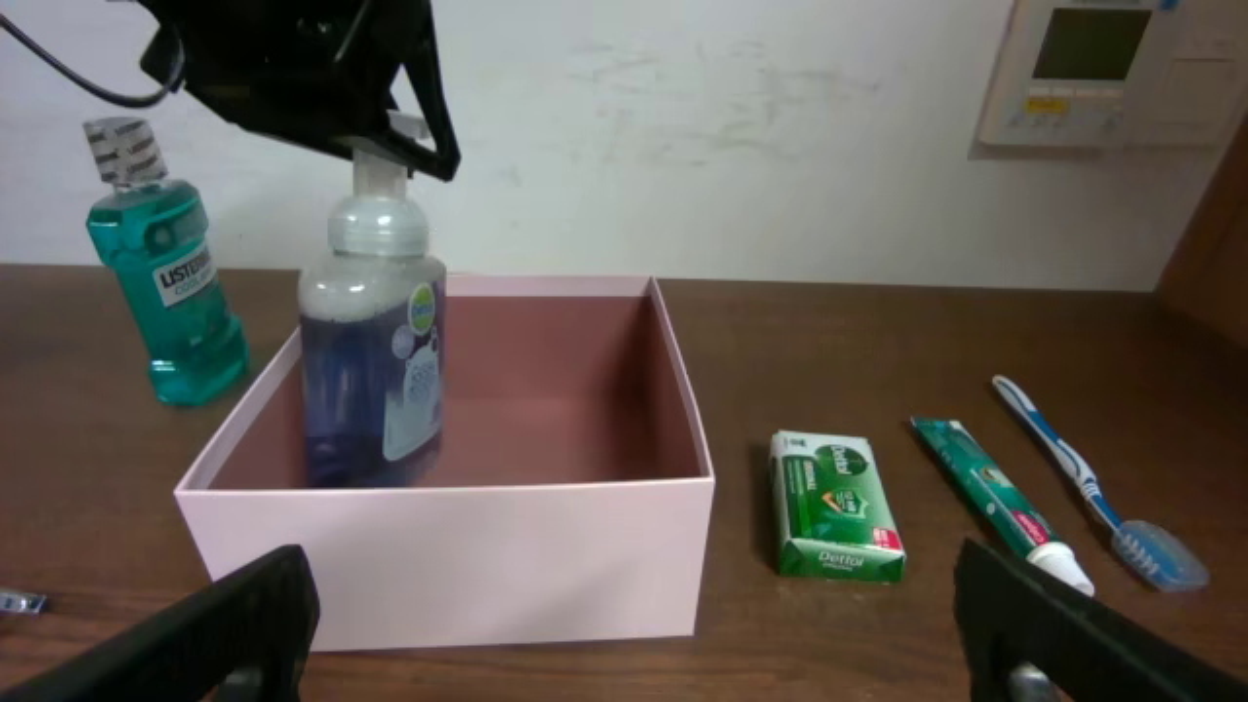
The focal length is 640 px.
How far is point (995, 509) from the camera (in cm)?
33.4
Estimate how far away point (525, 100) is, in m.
0.546
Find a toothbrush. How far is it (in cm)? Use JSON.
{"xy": [1151, 548], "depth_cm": 31.3}
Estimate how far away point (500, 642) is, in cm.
27.2
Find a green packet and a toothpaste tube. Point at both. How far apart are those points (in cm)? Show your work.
Green packet: at (839, 527), depth ≈ 30.2 cm
Toothpaste tube: at (1024, 529), depth ≈ 31.4 cm
Difference across the image ≈ 9.8 cm
Depth difference = 31.4 - 30.2 = 1.2 cm
Distance = √(difference across the image² + depth difference²) = √(9.8² + 1.2²) = 9.9 cm
